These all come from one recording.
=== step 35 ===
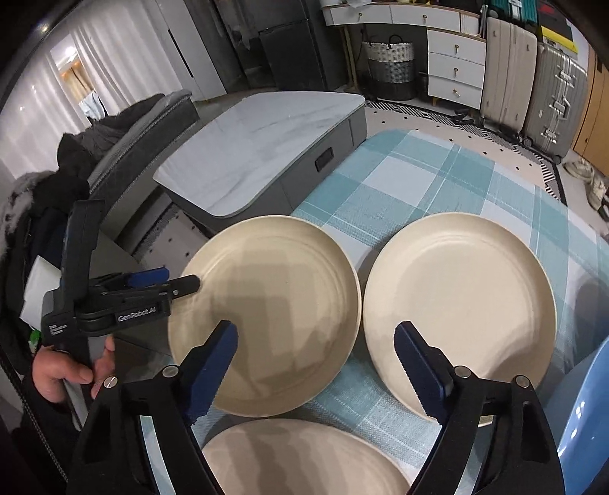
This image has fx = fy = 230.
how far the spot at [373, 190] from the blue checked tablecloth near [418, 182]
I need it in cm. 6.0
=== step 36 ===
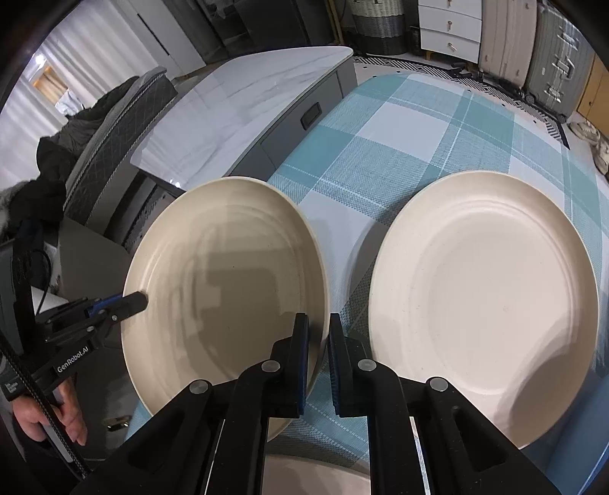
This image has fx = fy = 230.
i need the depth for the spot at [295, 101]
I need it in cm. 38.8
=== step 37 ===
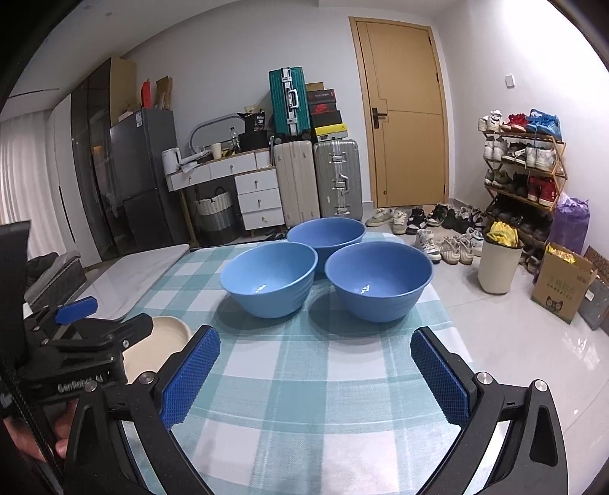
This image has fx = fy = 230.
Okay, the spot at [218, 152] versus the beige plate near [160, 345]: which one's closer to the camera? beige plate near [160, 345]
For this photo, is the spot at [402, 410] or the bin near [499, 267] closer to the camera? spot at [402, 410]
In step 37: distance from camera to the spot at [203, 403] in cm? 23.9
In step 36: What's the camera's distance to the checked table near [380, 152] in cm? 18.5
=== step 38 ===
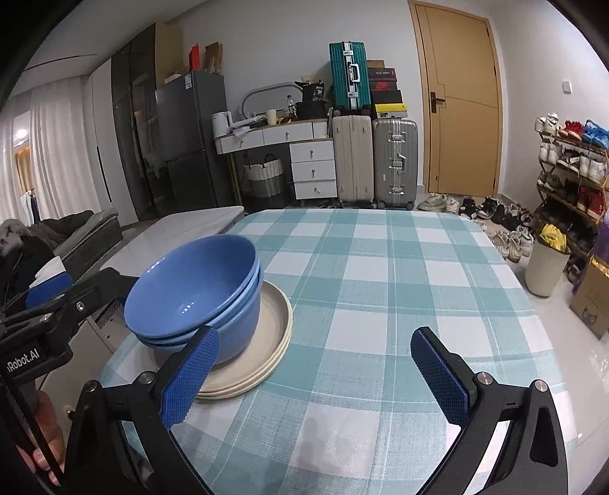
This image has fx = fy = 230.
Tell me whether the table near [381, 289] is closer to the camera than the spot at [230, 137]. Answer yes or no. Yes.
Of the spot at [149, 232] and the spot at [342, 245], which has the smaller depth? spot at [342, 245]
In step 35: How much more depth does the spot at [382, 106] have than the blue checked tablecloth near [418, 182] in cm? 91.3
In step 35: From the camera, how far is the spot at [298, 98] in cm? 66.3
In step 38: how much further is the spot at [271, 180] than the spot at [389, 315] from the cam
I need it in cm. 149.7
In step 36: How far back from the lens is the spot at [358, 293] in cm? 15.3
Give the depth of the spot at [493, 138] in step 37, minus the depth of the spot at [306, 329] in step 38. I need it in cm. 80.3
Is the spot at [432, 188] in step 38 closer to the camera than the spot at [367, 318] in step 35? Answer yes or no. No.
